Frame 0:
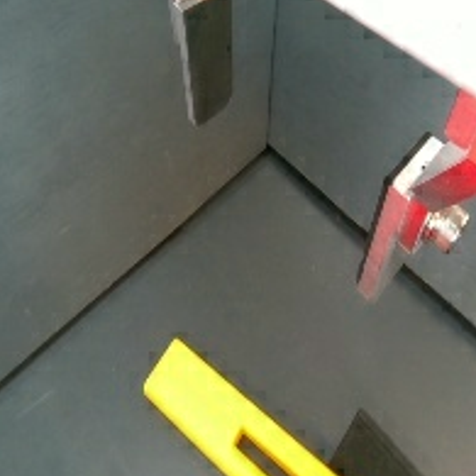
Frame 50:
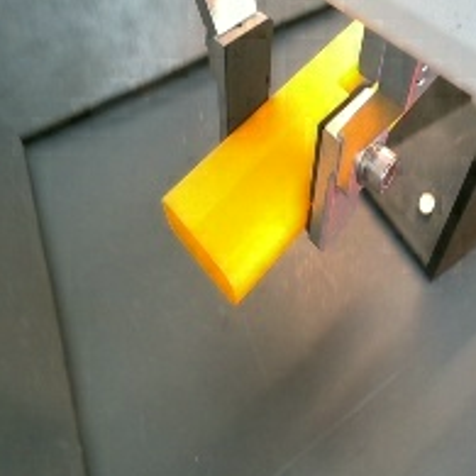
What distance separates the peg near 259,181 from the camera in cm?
14.4 cm
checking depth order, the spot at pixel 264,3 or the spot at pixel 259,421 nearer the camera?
the spot at pixel 259,421
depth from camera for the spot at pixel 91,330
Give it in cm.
22.9 cm
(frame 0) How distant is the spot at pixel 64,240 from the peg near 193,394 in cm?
14.6 cm
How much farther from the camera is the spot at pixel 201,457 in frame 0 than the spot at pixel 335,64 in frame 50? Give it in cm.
10.0 cm
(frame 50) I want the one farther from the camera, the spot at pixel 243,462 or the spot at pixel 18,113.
the spot at pixel 18,113
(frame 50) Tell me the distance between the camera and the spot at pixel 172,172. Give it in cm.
28.7 cm
